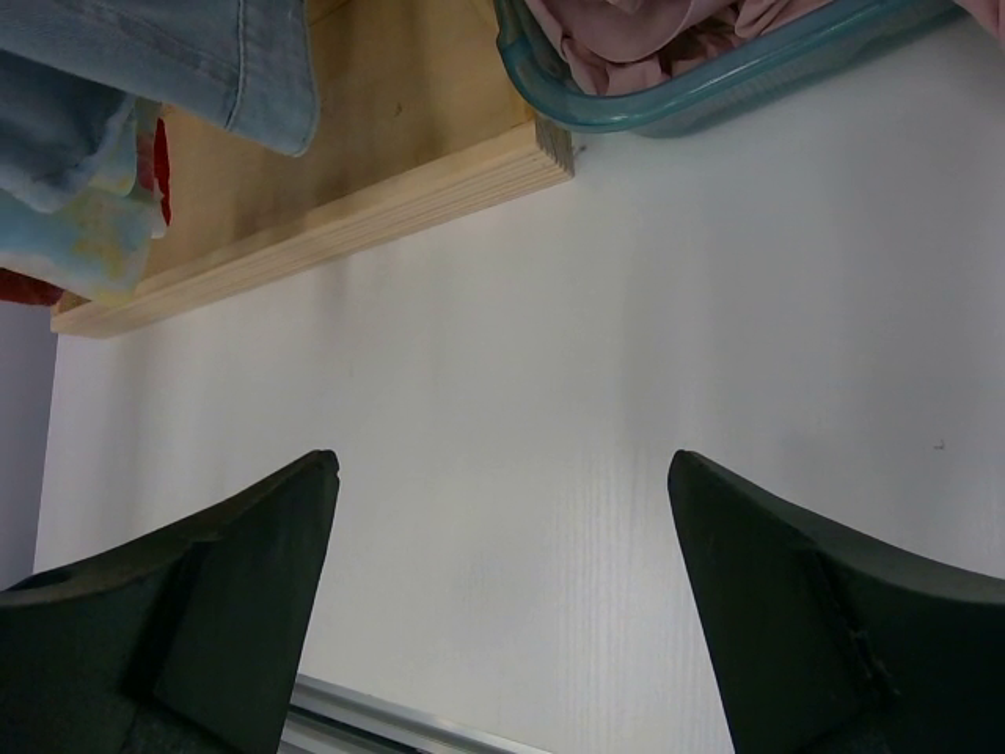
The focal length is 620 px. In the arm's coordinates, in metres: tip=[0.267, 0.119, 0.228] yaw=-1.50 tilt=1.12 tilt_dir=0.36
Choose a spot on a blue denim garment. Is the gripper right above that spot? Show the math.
Blue denim garment: pixel (228, 62)
Spot straight below the gripper: (713, 475)
Error right in the picture ≈ -0.162 m
Error up in the picture ≈ 0.191 m
Picture right, in the arm's axes = (cos(yaw), sin(yaw)) = (cos(-1.50), sin(-1.50)) = (0.071, -0.997)
Picture up, in the arm's axes = (-sin(yaw), cos(yaw)) = (0.997, 0.071)
Move = error right × picture right + error up × picture up = -0.162 × (0.071, -0.997) + 0.191 × (0.997, 0.071) = (0.179, 0.175) m
Goal = tip + move = (0.267, 0.119) + (0.179, 0.175) = (0.446, 0.294) m
Length of the move = √(0.179² + 0.175²) = 0.250 m
Lined up (within 0.02 m)? 0.250 ≥ 0.02, so no
